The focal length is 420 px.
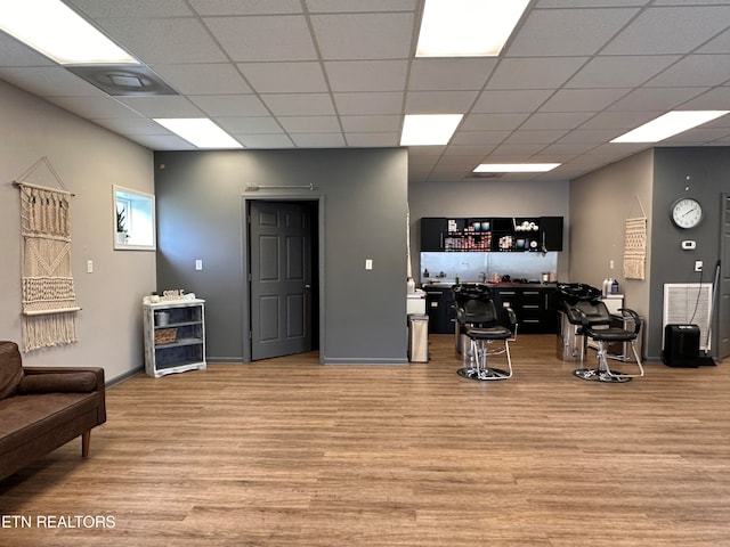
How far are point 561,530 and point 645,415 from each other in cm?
214

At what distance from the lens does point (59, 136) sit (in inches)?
155

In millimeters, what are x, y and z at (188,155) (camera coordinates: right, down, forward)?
(-2294, -1537, 5516)

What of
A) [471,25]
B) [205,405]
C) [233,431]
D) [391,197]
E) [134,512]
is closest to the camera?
[134,512]

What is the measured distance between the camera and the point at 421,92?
3639mm

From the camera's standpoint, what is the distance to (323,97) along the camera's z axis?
3.74 metres

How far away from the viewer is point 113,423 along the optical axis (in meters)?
3.56

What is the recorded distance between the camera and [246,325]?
5605 mm

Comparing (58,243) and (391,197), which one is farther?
(391,197)

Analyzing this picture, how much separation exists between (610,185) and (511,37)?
4.70 m

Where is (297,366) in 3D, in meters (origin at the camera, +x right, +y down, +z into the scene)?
(-0.88, 1.20, 5.47)

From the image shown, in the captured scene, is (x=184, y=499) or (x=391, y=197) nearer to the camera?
(x=184, y=499)

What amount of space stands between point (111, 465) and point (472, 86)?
12.8ft

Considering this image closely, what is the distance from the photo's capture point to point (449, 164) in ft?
21.4

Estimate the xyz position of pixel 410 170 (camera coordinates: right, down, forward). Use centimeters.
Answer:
(75, -171, 701)

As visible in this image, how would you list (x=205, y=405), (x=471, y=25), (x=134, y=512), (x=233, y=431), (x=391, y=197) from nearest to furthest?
(x=134, y=512) → (x=471, y=25) → (x=233, y=431) → (x=205, y=405) → (x=391, y=197)

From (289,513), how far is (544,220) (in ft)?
23.3

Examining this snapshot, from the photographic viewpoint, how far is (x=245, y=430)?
11.2ft

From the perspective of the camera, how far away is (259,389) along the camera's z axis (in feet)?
14.8

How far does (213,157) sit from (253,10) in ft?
11.0

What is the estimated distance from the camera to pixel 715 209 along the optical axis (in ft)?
17.9

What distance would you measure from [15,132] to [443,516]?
4227 mm
